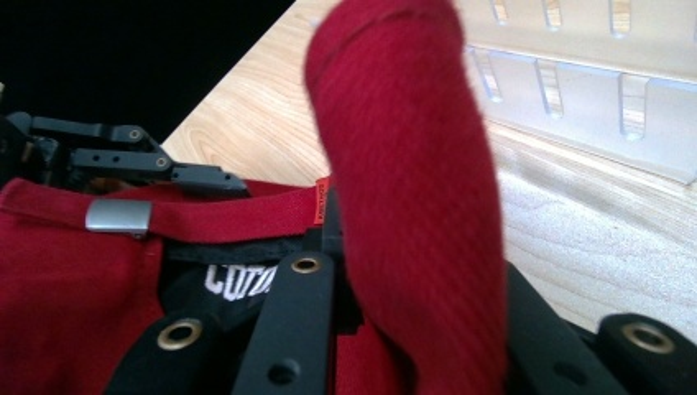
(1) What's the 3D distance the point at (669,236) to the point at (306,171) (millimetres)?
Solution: 253 mm
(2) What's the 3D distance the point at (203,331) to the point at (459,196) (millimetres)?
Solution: 50 mm
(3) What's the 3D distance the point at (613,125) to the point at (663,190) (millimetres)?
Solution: 45 mm
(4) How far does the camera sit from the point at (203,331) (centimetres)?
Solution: 6.2 cm
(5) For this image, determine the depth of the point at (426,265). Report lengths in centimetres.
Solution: 6.1 cm
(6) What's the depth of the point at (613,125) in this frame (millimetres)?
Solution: 178 mm
